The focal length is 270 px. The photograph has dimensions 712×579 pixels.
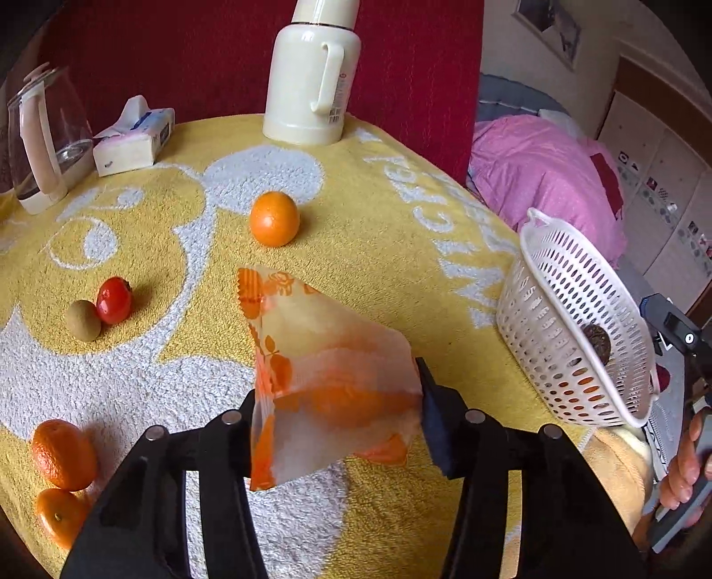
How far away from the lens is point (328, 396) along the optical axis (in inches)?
2.91

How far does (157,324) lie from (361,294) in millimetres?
139

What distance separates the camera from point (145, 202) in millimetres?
198

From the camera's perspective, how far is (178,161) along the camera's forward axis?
0.854 feet

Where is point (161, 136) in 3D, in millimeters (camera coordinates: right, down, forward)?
(-261, -214, 259)

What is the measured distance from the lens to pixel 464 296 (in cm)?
21.0

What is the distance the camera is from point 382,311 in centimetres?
18.3

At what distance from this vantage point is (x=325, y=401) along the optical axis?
0.074m

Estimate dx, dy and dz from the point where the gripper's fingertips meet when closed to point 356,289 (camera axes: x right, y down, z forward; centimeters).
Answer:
(0.2, -3.8, 6.0)

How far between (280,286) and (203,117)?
85.9 cm

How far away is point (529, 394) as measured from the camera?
159 millimetres

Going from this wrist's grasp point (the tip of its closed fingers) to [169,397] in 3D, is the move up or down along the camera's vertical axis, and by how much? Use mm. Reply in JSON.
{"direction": "down", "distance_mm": 21}

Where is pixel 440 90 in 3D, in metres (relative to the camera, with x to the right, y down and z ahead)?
(0.348, -0.812, 0.830)

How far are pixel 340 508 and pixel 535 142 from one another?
1.536 m

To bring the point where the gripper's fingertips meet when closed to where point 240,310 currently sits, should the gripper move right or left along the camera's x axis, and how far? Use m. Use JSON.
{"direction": "left", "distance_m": 0.070}

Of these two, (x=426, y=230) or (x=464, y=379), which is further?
(x=426, y=230)

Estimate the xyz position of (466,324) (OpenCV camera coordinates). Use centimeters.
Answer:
(8.4, 2.3, 19.0)

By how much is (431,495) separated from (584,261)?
0.826 ft

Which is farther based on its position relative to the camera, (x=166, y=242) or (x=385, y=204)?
(x=385, y=204)

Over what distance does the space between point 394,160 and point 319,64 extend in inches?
6.98

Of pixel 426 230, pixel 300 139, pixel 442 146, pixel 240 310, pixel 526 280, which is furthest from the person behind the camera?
pixel 442 146

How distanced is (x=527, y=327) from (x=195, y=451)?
17.6cm

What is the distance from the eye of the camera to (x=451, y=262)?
0.235 m

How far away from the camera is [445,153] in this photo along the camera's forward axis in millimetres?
1008

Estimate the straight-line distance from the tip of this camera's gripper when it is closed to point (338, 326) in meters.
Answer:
0.046

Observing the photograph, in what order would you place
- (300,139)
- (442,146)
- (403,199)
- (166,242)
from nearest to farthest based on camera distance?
(166,242), (403,199), (300,139), (442,146)

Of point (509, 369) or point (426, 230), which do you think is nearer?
point (509, 369)
